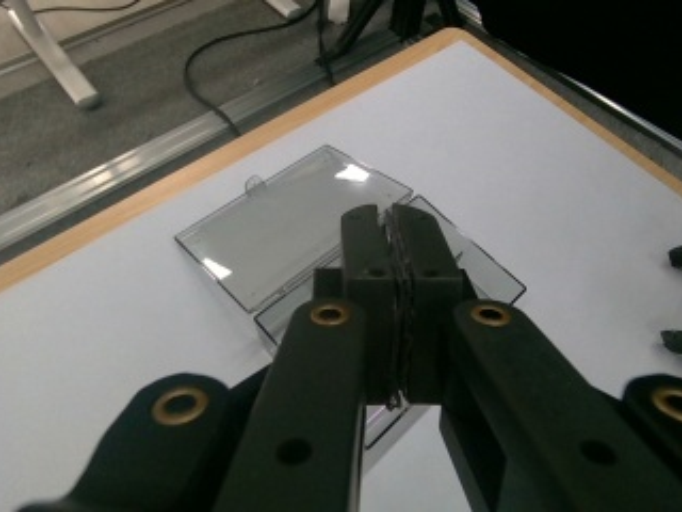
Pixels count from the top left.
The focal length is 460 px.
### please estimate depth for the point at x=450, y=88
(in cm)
The range from the camera to the point at x=450, y=88 is 55.4 cm.

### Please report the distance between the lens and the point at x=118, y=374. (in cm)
The distance between the lens and the point at x=118, y=374 is 35.6 cm.

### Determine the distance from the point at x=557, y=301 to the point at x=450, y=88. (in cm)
Measured point to point, the point at x=557, y=301 and the point at x=450, y=88 are 28.9 cm apart.

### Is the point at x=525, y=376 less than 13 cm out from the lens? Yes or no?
yes

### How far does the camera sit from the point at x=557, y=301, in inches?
The point at x=557, y=301 has a depth from the camera of 16.3 in.

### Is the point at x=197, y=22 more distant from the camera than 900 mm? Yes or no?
yes

